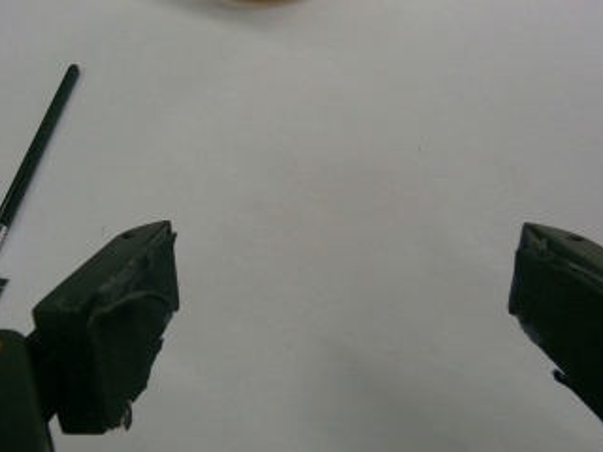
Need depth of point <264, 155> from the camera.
About 205 mm.
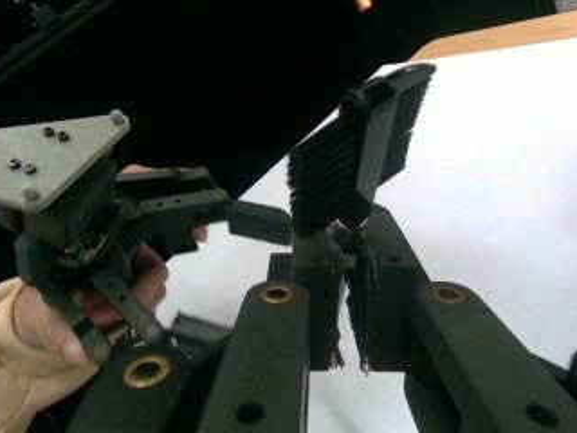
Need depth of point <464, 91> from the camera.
About 393 mm.
